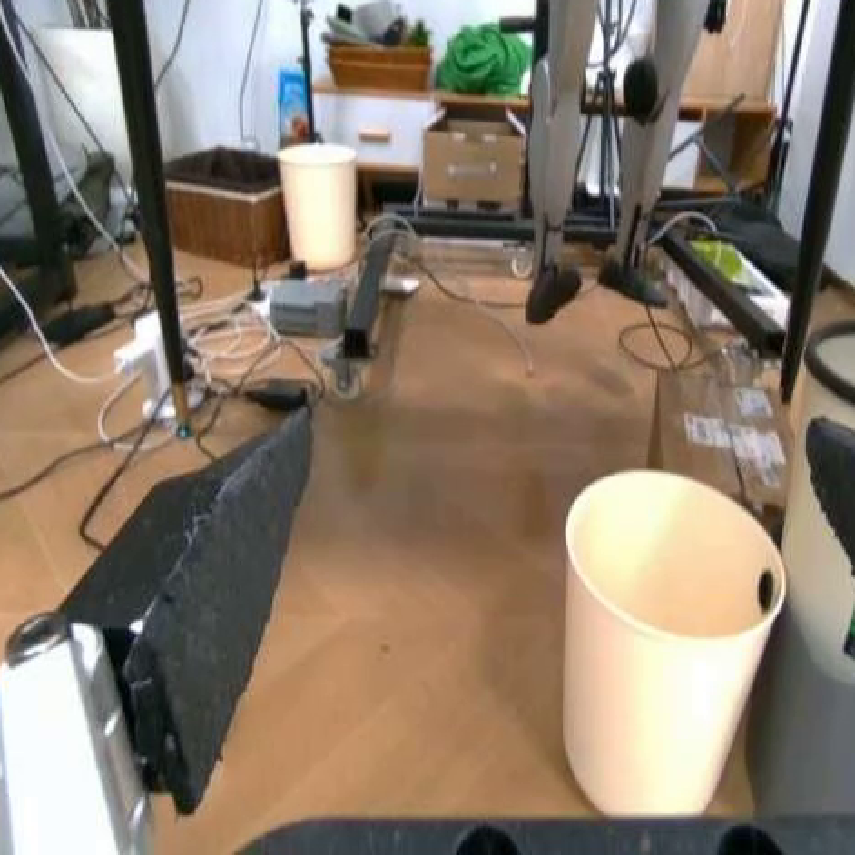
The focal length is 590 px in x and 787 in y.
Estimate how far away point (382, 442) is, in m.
1.243
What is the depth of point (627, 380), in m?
1.506
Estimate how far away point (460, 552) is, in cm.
100.2
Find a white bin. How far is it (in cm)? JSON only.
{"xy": [674, 572], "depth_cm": 72.4}
